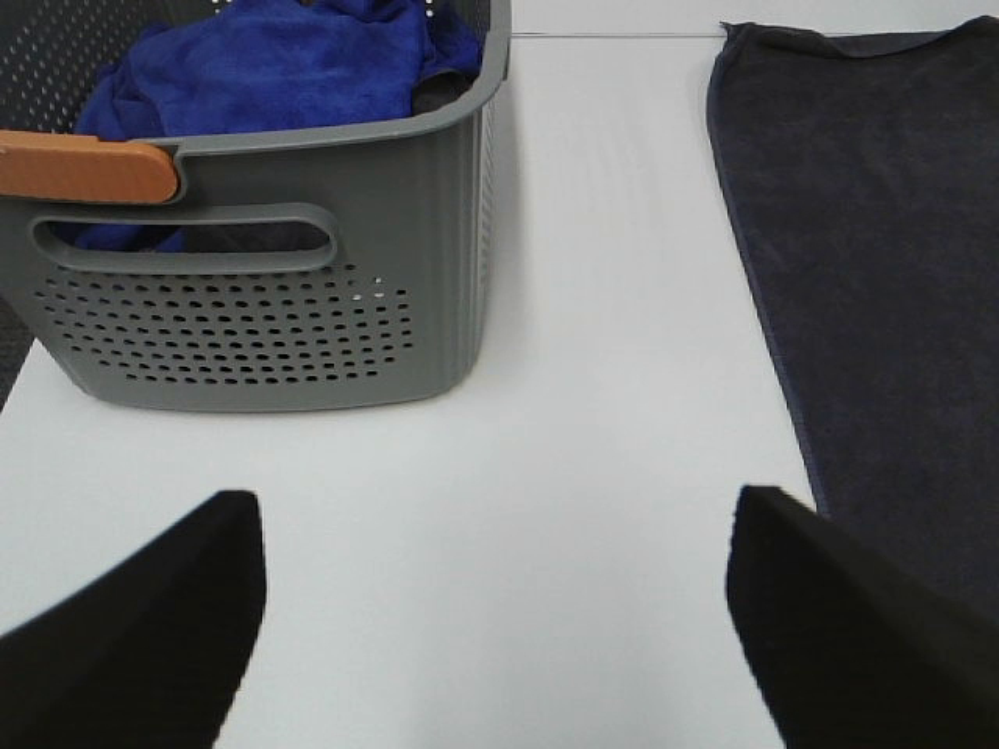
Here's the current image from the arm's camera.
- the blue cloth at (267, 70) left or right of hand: Left.
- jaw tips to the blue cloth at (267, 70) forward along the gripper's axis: 39.0 centimetres.
